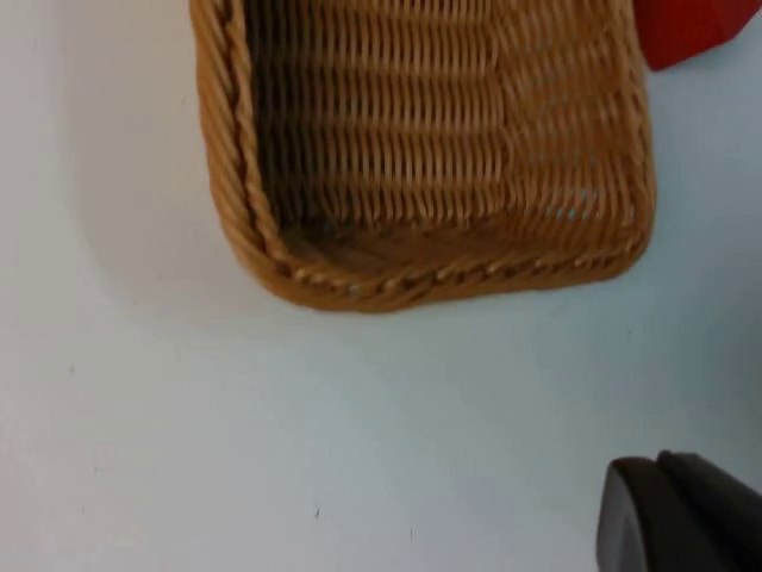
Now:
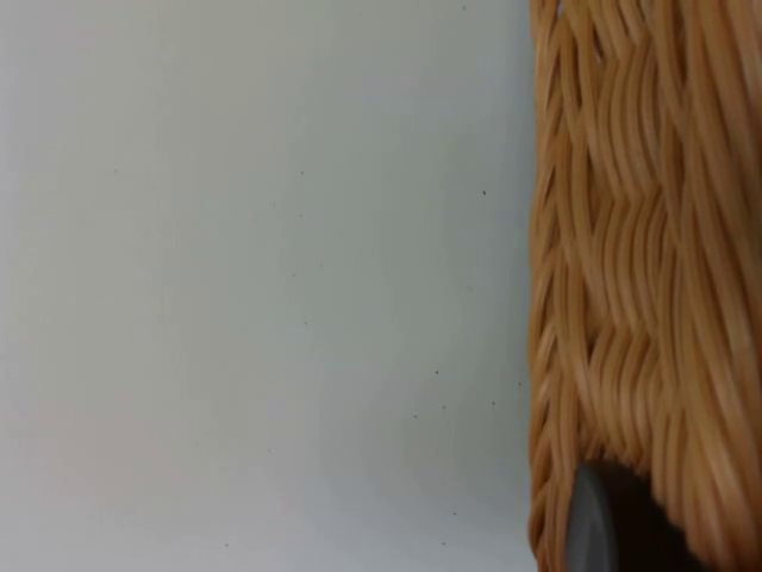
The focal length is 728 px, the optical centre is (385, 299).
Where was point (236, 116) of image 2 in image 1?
out of view
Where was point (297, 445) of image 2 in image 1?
[48, 165]
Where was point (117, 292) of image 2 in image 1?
out of view
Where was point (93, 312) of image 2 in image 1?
out of view
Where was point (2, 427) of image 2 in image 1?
out of view
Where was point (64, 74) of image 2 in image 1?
out of view
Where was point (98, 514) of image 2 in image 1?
out of view
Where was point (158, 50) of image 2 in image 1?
out of view
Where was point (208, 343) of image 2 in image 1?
out of view
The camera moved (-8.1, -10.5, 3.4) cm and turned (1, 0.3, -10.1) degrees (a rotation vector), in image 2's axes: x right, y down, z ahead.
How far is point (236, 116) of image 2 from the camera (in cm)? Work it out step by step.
In image 1: out of view, so can't triangulate
Depth: about 21.3 cm
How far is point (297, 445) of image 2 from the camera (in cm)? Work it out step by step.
In image 1: (48, 165)
Lens distortion: small
Without the rotation = (48, 165) rotated by (-1, -0.3, 10.1) degrees = (72, 121)
Parallax in y = 121 - 445 = -324 px
Pixels from centre = 121 - 299 = -178 px
Depth = (focal length * move down - pixels from centre * move ahead) / parallax = (728 * (-10.5) - (-178) * 3.4) / (-324) = (-7644 - (-605.2)) / (-324) = -7038.8 / (-324) = 21.7 cm
